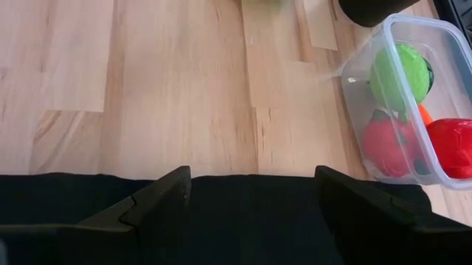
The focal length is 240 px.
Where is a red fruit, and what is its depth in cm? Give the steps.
Position in the image: (384, 146)
Endpoints: (364, 132), (415, 158)
Span in the image = sqrt((415 - 364)**2 + (158 - 132)**2) = 57 px
Real span ~ 5.5 cm
Distance from the camera = focal length * real span / span in the image = 240 * 5.5 / 57 = 23.2 cm
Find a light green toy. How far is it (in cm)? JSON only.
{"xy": [417, 67], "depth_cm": 22.7}
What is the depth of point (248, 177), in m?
0.22
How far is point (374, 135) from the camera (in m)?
0.25
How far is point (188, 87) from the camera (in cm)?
23.6
